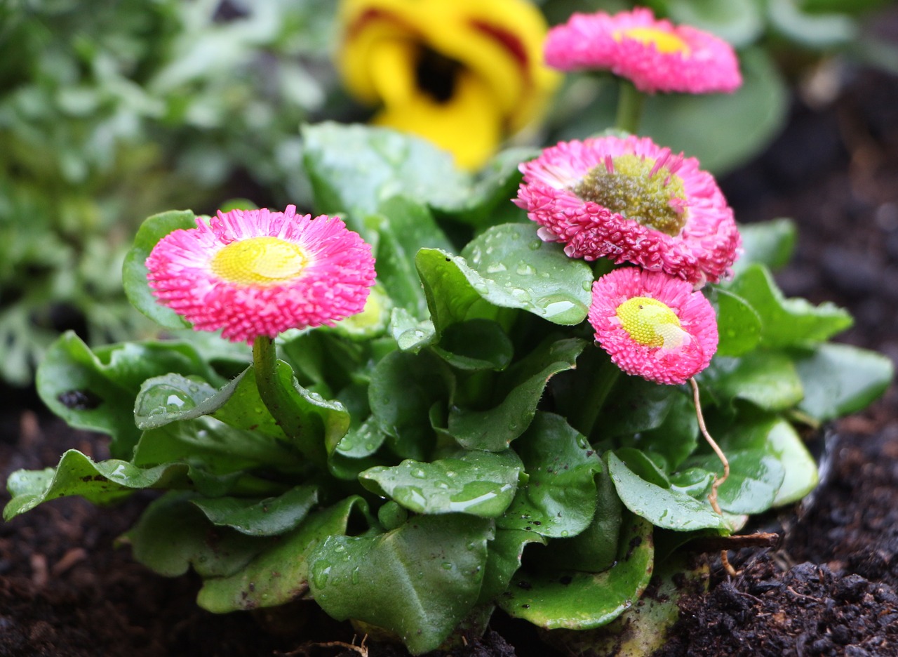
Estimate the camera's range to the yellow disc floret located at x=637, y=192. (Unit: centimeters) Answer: 25.7
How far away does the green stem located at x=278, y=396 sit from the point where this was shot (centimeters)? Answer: 24.9
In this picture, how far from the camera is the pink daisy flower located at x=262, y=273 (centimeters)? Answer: 22.4
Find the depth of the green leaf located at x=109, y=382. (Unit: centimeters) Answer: 28.2
